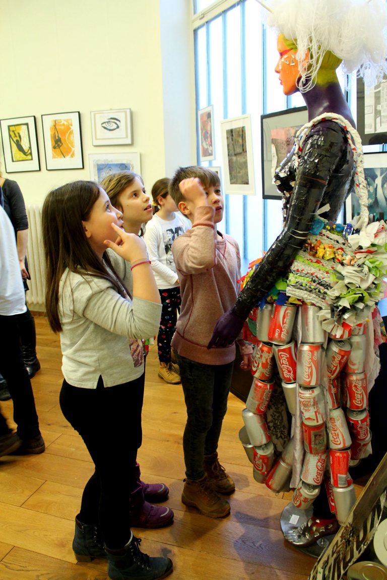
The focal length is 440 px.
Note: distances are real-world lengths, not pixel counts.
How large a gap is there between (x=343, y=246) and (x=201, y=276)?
0.51 meters

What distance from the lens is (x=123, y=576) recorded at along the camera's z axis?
1.46 meters

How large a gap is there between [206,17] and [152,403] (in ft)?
10.0

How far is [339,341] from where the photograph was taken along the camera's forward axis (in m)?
1.31

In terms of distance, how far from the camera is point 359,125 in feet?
6.57

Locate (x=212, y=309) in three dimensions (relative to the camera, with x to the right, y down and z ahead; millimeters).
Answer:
(68, 70, 1597)

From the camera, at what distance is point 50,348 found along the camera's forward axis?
391 centimetres

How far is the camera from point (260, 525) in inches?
69.7

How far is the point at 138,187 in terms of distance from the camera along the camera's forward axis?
1675 mm

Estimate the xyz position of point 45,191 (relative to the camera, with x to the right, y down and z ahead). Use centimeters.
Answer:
(-152, -102, 458)

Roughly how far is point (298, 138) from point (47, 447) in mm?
2005

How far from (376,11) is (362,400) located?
1.15m

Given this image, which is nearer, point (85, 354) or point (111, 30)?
point (85, 354)

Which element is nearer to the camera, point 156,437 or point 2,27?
point 156,437

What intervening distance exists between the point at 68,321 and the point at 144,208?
565mm

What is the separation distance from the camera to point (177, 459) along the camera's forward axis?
223 centimetres

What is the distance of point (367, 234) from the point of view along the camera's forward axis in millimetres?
1256

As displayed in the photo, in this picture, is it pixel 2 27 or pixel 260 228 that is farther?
pixel 2 27

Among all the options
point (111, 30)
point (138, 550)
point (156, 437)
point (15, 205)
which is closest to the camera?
point (138, 550)

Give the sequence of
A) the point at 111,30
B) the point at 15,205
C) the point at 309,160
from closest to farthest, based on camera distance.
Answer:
1. the point at 309,160
2. the point at 15,205
3. the point at 111,30

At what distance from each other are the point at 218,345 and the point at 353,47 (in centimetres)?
98

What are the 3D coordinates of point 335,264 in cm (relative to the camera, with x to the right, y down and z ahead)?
(41, -7, 129)

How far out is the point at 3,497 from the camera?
2.01 m
